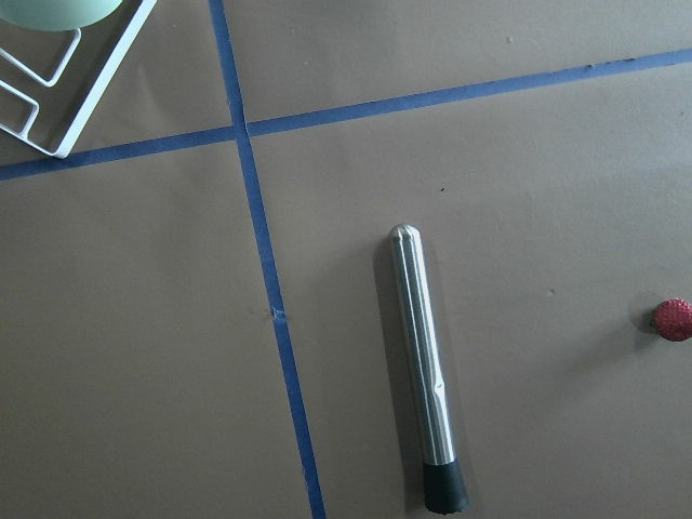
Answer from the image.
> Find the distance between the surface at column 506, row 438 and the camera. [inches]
15.0 in
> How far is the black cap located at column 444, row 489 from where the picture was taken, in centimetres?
35.9 cm
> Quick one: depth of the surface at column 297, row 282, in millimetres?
363 mm
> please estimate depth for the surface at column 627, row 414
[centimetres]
39.1 cm
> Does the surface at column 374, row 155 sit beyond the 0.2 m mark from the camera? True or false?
True
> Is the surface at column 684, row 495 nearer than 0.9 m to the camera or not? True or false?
True
